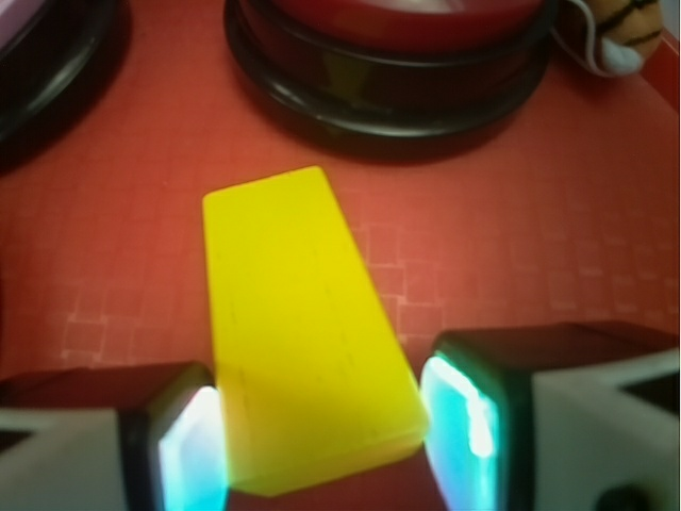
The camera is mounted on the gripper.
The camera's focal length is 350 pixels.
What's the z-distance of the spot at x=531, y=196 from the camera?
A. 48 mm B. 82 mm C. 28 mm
B
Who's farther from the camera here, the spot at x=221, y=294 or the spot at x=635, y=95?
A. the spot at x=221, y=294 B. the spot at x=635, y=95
B
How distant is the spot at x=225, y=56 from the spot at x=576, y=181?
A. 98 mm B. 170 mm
A
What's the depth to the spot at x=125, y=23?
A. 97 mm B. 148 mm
A
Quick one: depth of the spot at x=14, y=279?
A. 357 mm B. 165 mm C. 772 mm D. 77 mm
D
